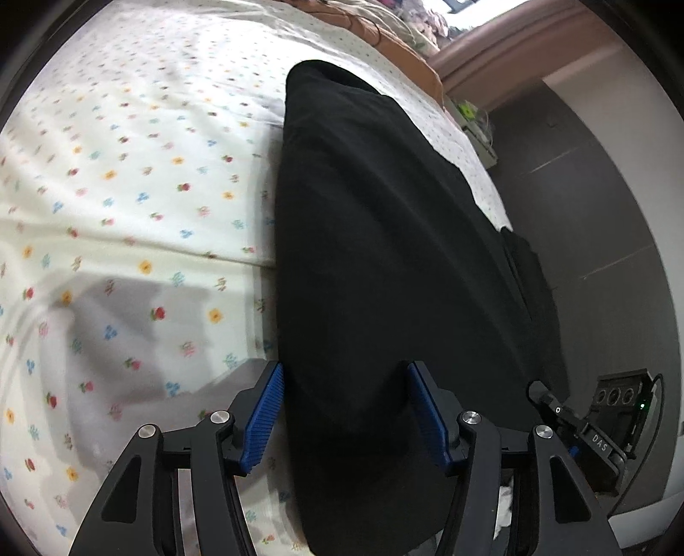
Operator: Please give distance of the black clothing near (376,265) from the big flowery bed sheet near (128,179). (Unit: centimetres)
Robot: The black clothing near (376,265) and the big flowery bed sheet near (128,179) are 17 cm apart.
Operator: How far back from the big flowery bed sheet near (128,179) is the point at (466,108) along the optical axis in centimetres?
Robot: Compared with the big flowery bed sheet near (128,179), the point at (466,108) is farther from the lens by 102 cm.
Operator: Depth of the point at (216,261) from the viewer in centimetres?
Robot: The point at (216,261) sits 14 cm from the camera.
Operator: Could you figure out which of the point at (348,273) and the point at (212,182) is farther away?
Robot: For the point at (348,273) versus the point at (212,182), the deeper object is the point at (212,182).
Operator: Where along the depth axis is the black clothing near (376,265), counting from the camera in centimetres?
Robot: From the viewpoint of this photo, the black clothing near (376,265) is 14 cm away.
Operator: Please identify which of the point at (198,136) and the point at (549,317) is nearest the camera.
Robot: Between the point at (198,136) and the point at (549,317), the one that comes first in depth is the point at (198,136).
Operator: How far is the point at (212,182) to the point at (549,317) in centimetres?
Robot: The direct distance between the point at (212,182) and the point at (549,317) works out to 63 cm.
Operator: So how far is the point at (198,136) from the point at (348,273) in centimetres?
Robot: The vector from the point at (198,136) to the point at (348,273) has a length of 16 cm.
